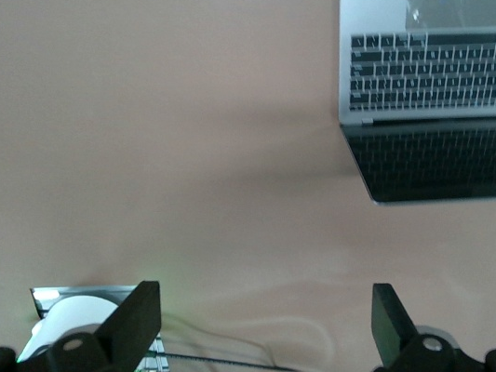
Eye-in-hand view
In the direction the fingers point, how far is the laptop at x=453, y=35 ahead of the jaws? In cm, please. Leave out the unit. 32.0
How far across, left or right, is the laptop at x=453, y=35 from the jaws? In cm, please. 22.2 to the right
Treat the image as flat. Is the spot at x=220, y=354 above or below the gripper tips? below
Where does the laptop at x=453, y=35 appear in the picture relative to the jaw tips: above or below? above
